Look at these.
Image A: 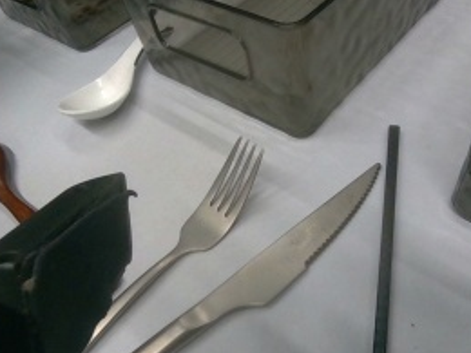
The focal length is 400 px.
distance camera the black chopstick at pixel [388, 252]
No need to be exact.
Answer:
It's about 0.17 metres away.
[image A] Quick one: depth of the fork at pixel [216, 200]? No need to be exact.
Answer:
Approximately 0.21 metres.
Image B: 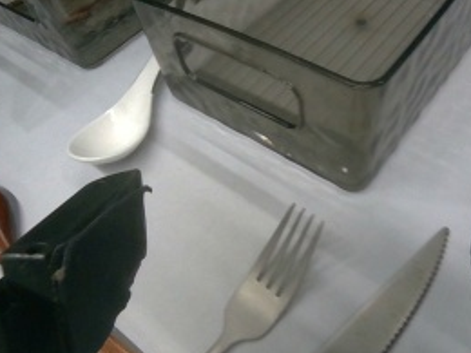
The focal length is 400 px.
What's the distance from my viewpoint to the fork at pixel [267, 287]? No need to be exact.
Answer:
Estimated at 0.18 metres.
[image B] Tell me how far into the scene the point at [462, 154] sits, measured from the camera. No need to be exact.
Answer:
It's about 0.20 metres away.
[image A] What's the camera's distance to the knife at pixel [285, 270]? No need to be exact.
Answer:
I'd estimate 0.18 metres.
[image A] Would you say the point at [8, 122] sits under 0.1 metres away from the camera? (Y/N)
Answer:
N
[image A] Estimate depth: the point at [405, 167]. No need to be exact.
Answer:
Around 0.20 metres.
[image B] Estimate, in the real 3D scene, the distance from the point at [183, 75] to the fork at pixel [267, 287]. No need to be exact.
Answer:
My estimate is 0.13 metres.
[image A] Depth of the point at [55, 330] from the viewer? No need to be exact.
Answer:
Roughly 0.06 metres from the viewpoint.
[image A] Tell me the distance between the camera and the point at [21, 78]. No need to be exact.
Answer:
Its depth is about 0.34 metres.
